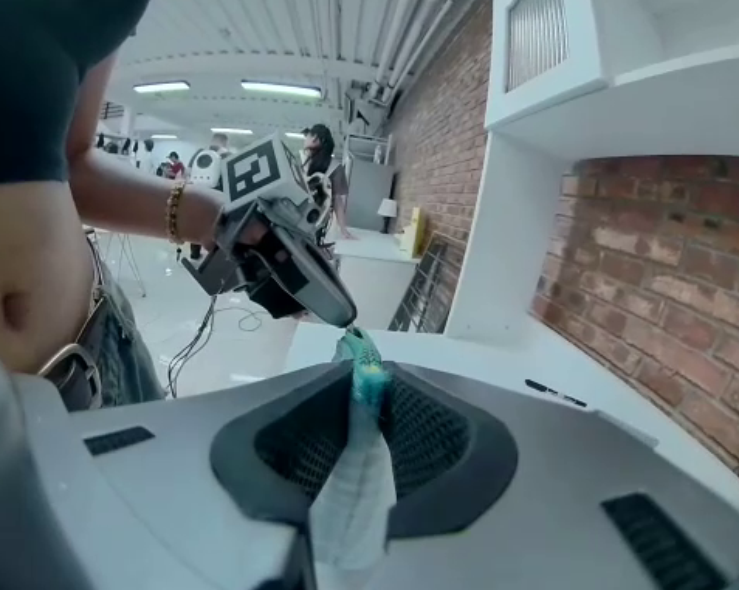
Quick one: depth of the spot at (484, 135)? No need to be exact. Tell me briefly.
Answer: Relative to the camera, the spot at (484, 135) sits at a depth of 86 cm.
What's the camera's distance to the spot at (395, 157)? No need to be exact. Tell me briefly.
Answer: The spot at (395, 157) lies at roughly 259 cm from the camera.
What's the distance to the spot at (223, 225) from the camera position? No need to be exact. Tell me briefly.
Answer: The spot at (223, 225) appears at a camera distance of 18 cm.
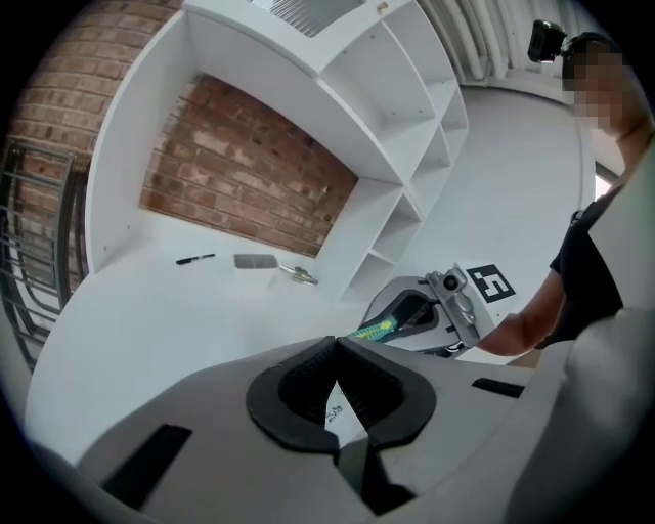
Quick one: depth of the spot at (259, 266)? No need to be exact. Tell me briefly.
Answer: Relative to the camera, the spot at (259, 266) sits at a depth of 41 cm.
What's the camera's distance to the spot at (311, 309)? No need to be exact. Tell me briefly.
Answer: The spot at (311, 309) lies at roughly 49 cm from the camera.
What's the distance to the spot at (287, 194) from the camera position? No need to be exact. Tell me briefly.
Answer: The spot at (287, 194) appears at a camera distance of 58 cm.
